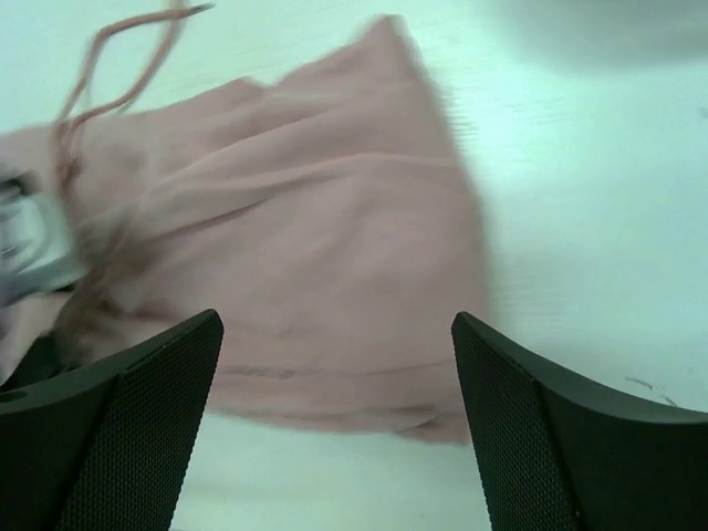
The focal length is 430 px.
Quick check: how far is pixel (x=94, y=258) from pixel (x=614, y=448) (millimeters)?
369 mm
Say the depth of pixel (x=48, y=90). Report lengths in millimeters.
375 mm
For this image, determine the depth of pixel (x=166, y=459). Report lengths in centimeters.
10.7 cm
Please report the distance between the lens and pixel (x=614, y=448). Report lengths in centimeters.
5.9 cm
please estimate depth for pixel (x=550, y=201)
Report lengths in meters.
0.275 m
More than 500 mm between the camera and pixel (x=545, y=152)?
no
